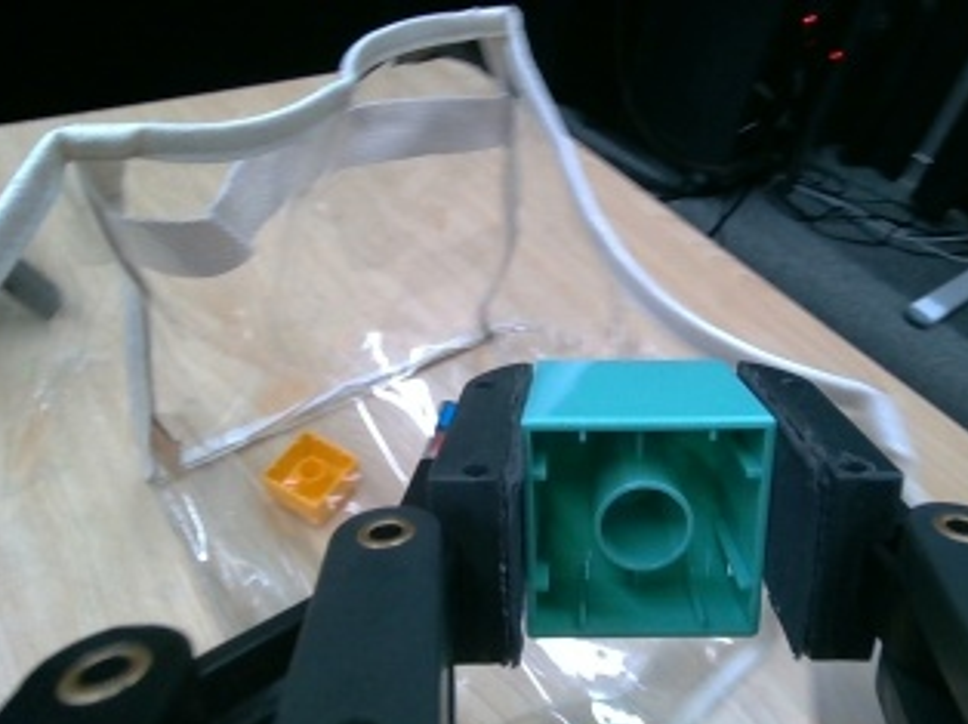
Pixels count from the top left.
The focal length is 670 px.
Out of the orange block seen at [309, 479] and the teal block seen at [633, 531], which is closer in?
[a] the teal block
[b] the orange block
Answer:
[a]
